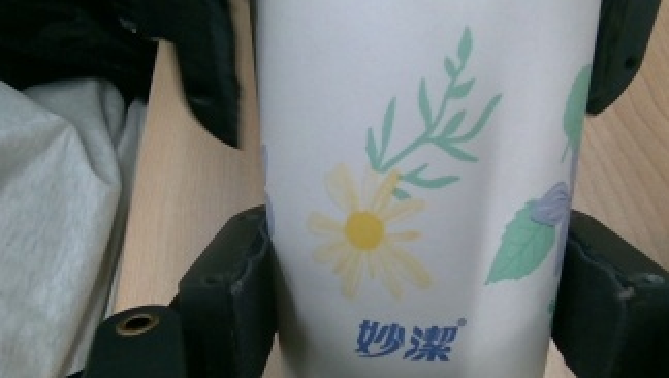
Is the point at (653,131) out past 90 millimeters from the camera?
Yep.

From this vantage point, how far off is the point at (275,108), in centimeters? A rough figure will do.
7 centimeters.

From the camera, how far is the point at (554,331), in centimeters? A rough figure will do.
8 centimeters.

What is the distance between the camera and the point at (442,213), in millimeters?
61 millimeters.

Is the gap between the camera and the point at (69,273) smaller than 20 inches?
Yep.

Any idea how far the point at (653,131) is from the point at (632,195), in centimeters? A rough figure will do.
4 centimeters.

